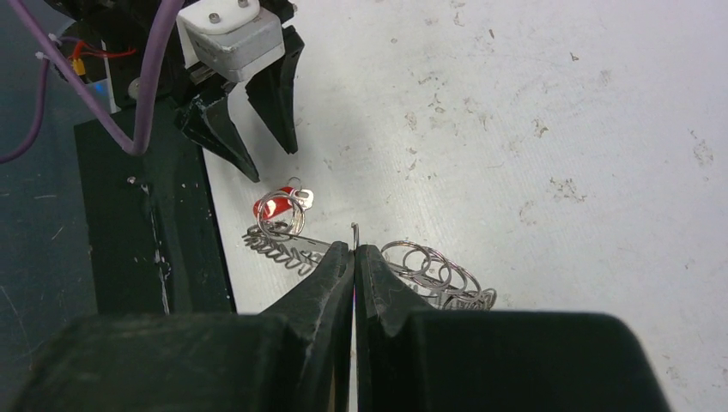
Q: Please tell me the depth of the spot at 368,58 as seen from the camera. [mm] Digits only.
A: 420
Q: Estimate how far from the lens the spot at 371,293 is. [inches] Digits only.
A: 3.6
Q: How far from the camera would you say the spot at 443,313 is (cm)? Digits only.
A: 3.5
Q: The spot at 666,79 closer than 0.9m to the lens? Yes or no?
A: yes
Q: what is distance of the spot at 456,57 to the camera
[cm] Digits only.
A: 41.4
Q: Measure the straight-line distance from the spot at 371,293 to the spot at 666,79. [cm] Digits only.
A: 47.1
